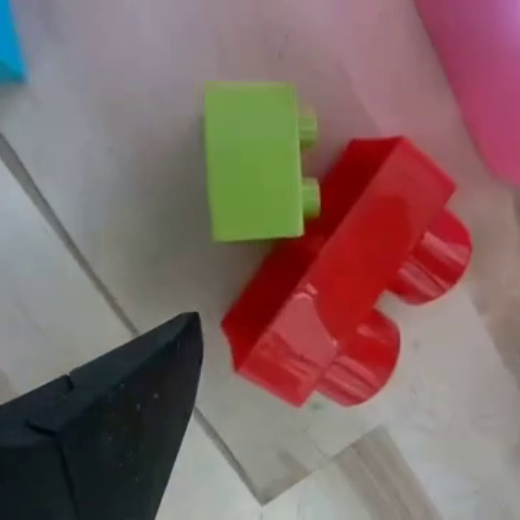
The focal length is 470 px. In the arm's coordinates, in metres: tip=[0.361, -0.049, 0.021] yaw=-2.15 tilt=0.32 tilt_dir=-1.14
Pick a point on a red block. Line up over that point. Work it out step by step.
Red block: at (340, 312)
Where the gripper would land: (371, 332)
Offset right in the picture ~ -0.009 m
Offset up in the picture ~ 0.006 m
Picture right, in the arm's axes = (cos(yaw), sin(yaw)) = (cos(-2.15), sin(-2.15)) = (-0.547, -0.837)
Picture up, in the arm's axes = (-sin(yaw), cos(yaw)) = (0.837, -0.547)
Move = offset right * picture right + offset up * picture up = -0.009 * (-0.547, -0.837) + 0.006 * (0.837, -0.547) = (0.010, 0.004) m
New position = tip + move = (0.361, -0.049) + (0.010, 0.004) = (0.371, -0.045) m
Distance to move = sqrt(0.010**2 + 0.004**2) = 0.011 m
Lined up before the move (within 0.02 m)? 0.011 < 0.02, so yes
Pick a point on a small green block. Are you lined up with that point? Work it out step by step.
Small green block: at (254, 159)
Where the gripper would land: (371, 332)
Offset right in the picture ~ -0.027 m
Offset up in the picture ~ 0.040 m
Picture right, in the arm's axes = (cos(yaw), sin(yaw)) = (cos(-2.15), sin(-2.15)) = (-0.547, -0.837)
Picture up, in the arm's axes = (-sin(yaw), cos(yaw)) = (0.837, -0.547)
Move = offset right * picture right + offset up * picture up = -0.027 * (-0.547, -0.837) + 0.040 * (0.837, -0.547) = (0.048, 0.001) m
New position = tip + move = (0.361, -0.049) + (0.048, 0.001) = (0.409, -0.048) m
Distance to move = sqrt(0.048**2 + 0.001**2) = 0.048 m
Lined up (within 0.02 m)? 0.048 >= 0.02, so no
